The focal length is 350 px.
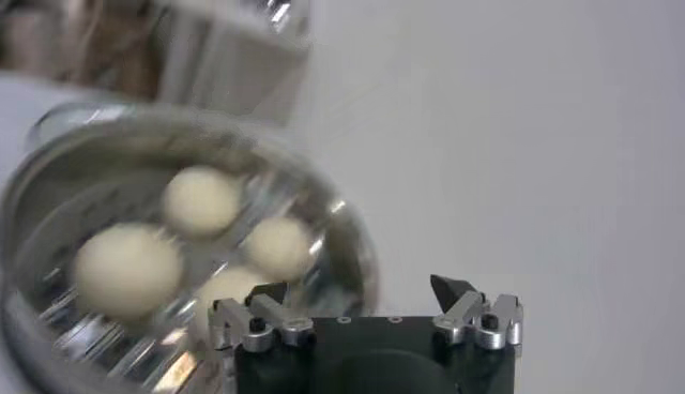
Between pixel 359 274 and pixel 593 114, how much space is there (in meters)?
0.36

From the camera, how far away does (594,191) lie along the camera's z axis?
0.43 m

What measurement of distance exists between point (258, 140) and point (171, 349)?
24.2 cm

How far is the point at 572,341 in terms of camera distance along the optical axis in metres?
0.43

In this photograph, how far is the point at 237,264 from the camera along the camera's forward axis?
36.6 centimetres

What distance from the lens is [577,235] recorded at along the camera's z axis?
17.49 inches

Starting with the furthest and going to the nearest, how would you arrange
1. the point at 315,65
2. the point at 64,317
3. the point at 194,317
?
the point at 315,65, the point at 194,317, the point at 64,317

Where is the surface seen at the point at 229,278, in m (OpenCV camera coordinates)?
(-0.108, 0.070, 0.328)

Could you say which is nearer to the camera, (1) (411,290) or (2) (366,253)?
(2) (366,253)

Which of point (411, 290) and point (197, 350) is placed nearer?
point (197, 350)

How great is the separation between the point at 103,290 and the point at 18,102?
53.6 centimetres

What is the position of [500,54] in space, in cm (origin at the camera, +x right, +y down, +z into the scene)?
(23.6, -22.7, 53.2)

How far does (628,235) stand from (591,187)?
2.70 inches

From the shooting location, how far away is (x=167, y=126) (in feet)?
1.20

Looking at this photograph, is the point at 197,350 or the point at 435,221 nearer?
the point at 197,350

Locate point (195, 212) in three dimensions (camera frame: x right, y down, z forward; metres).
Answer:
(-0.151, 0.009, 0.354)

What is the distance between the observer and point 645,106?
397 mm

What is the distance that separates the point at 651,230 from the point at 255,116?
39.10 inches

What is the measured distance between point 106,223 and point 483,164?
49.5cm

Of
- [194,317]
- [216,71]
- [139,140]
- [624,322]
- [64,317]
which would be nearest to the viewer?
[64,317]

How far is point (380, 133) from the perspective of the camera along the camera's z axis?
70.7 cm

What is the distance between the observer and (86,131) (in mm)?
299

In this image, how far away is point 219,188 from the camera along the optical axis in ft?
1.21
